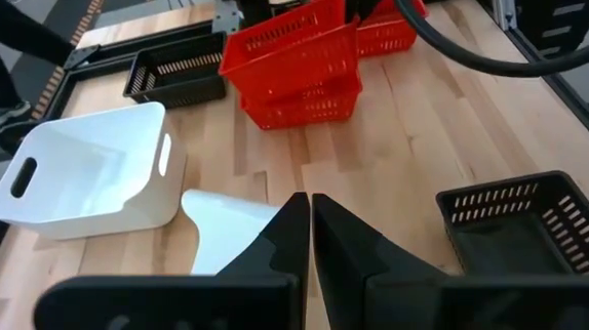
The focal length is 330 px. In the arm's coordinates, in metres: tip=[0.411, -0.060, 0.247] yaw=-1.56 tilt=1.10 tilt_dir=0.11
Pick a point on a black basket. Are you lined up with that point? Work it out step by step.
Black basket: pixel (187, 83)
Going straight down, the gripper lands: below the picture
Offset right in the picture ≈ -0.177 m
Offset up in the picture ≈ 0.327 m
Picture right, in the arm's axes = (cos(yaw), sin(yaw)) = (cos(-1.56), sin(-1.56)) = (0.011, -1.000)
Picture up, in the arm's axes = (-sin(yaw), cos(yaw)) = (1.000, 0.011)
Move = offset right × picture right + offset up × picture up = -0.177 × (0.011, -1.000) + 0.327 × (1.000, 0.011) = (0.325, 0.181) m
Target = tip + move = (0.411, -0.060) + (0.325, 0.181) = (0.736, 0.121) m
Distance to move = √(0.325² + 0.181²) = 0.372 m
Lined up (within 0.02 m)? 0.372 ≥ 0.02, so no
